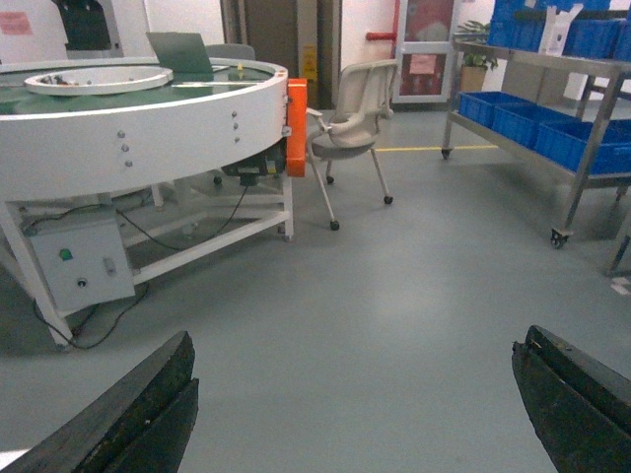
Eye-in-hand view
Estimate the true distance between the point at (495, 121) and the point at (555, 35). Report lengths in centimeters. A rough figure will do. distance from the point at (495, 121) to the point at (555, 35) is roughly 59 cm
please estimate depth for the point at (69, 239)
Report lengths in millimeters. In this image, the depth of the point at (69, 239) is roughly 1298 mm.
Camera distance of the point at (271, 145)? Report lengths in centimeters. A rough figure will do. The camera sees the point at (271, 145) at a depth of 165 cm.
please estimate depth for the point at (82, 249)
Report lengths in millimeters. From where the picture was taken, the point at (82, 249) is about 1328 mm away.
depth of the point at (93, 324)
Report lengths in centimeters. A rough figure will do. The camera sees the point at (93, 324) at a depth of 160 cm.
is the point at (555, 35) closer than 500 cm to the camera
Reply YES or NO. YES.
